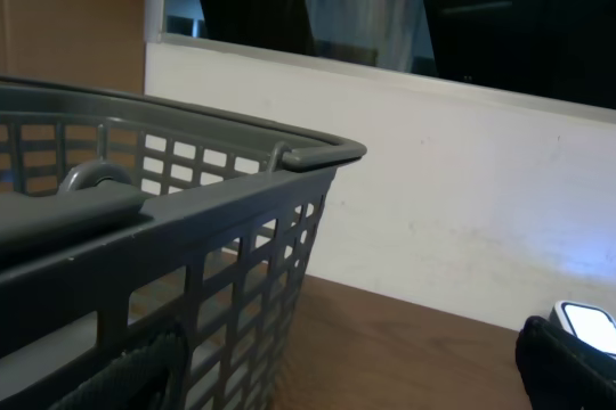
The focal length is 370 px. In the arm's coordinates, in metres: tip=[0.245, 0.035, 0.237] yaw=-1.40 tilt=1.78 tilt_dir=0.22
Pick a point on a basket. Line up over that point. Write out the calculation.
Basket: pixel (144, 278)
Spot straight below the gripper: below the picture
Error right in the picture: about -0.051 m
Error up in the picture: about -0.003 m
Picture right, in the arm's axes = (cos(yaw), sin(yaw)) = (cos(-1.40), sin(-1.40)) = (0.170, -0.985)
Picture up, in the arm's axes = (-sin(yaw), cos(yaw)) = (0.985, 0.170)
Move = error right * picture right + error up * picture up = -0.051 * (0.170, -0.985) + (-0.003) * (0.985, 0.170) = (-0.012, 0.050) m
Target = tip + move = (0.245, 0.035) + (-0.012, 0.050) = (0.233, 0.085) m
Length of the move = sqrt((-0.012)^2 + 0.050^2) = 0.051 m
Lined up before moving (within 0.02 m)? 0.051 >= 0.02, so no
